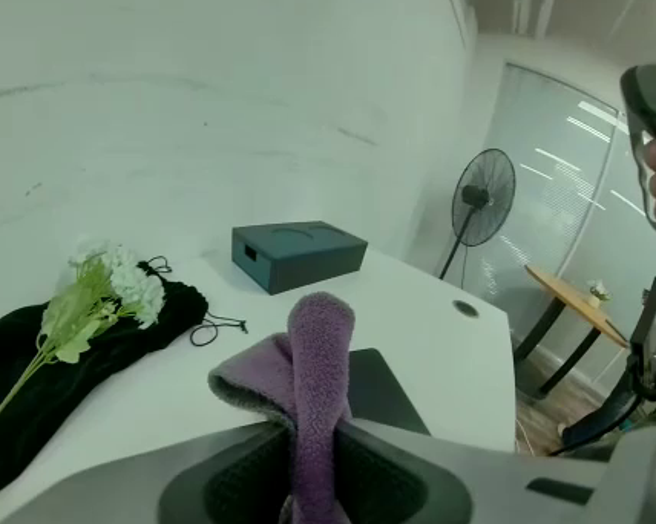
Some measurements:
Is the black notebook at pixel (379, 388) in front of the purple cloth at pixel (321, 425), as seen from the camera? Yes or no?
no

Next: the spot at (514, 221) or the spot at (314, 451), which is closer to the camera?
the spot at (314, 451)

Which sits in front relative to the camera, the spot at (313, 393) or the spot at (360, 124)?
the spot at (313, 393)

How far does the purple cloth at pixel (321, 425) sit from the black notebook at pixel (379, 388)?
around 16.3 cm

